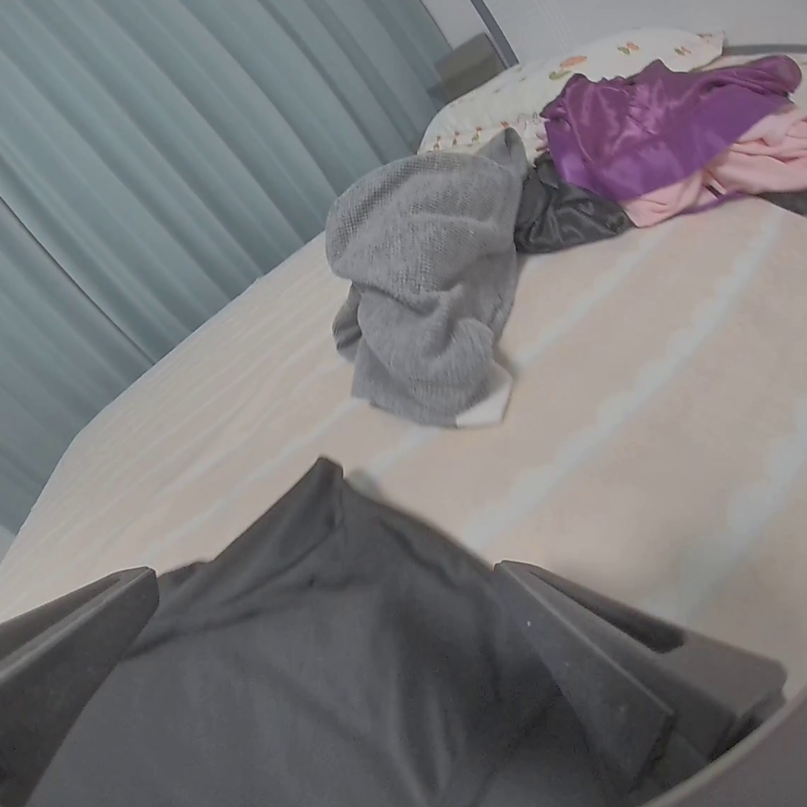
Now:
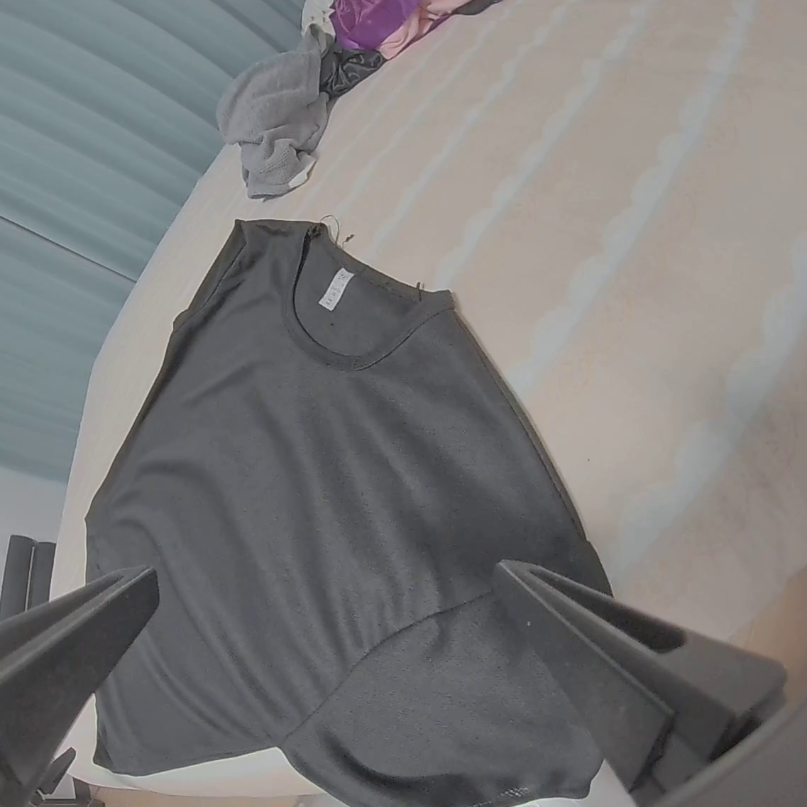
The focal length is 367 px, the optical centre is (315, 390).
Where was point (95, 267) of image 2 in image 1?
[114, 329]
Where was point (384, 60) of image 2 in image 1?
[631, 226]
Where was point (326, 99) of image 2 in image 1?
[515, 253]
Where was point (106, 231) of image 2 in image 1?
[139, 295]
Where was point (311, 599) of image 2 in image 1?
out of view
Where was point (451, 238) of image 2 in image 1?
out of view
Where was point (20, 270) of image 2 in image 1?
[36, 301]
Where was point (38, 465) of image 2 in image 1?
out of view
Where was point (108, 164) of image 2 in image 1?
[166, 225]
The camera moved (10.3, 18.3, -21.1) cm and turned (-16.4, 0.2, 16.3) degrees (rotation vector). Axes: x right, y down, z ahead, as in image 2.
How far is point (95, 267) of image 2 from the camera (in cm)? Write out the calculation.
Match in image 1: (114, 329)
Lens distortion: too large to triangulate
Depth ≈ 148.5 cm
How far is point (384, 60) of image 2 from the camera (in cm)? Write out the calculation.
Match in image 1: (631, 226)
Lens distortion: too large to triangulate
Depth ≈ 37.6 cm
